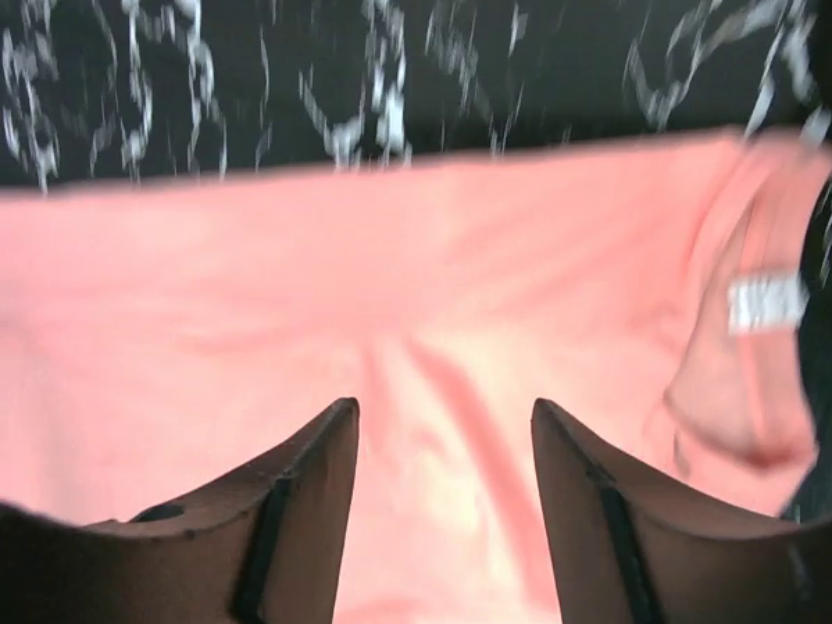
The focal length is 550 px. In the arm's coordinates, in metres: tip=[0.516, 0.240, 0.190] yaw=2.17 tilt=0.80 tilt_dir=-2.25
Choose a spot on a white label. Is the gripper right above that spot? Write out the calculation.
White label: pixel (764, 302)
Going straight down, the gripper lands at: (534, 339)
Error right in the picture ≈ 0.118 m
Error up in the picture ≈ 0.021 m
Picture right, in the arm's axes = (cos(yaw), sin(yaw)) = (cos(2.17), sin(2.17)) = (-0.564, 0.826)
Picture up, in the arm's axes = (-sin(yaw), cos(yaw)) = (-0.826, -0.564)
Move = error right × picture right + error up × picture up = 0.118 × (-0.564, 0.826) + 0.021 × (-0.826, -0.564) = (-0.084, 0.086) m
New position = tip + move = (0.516, 0.240) + (-0.084, 0.086) = (0.432, 0.326) m
Length of the move = √((-0.084)² + 0.086²) = 0.120 m
Lined up (within 0.02 m)? 0.120 ≥ 0.02, so no
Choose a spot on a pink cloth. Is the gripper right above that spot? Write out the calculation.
Pink cloth: pixel (184, 320)
Going straight down, the gripper lands at: (534, 339)
Error right in the picture ≈ -0.248 m
Error up in the picture ≈ 0.009 m
Picture right, in the arm's axes = (cos(yaw), sin(yaw)) = (cos(2.17), sin(2.17)) = (-0.564, 0.826)
Picture up, in the arm's axes = (-sin(yaw), cos(yaw)) = (-0.826, -0.564)
Move = error right × picture right + error up × picture up = -0.248 × (-0.564, 0.826) + 0.009 × (-0.826, -0.564) = (0.132, -0.210) m
New position = tip + move = (0.516, 0.240) + (0.132, -0.210) = (0.648, 0.030) m
Length of the move = √(0.132² + (-0.210)²) = 0.248 m
Lined up (within 0.02 m)? 0.248 ≥ 0.02, so no
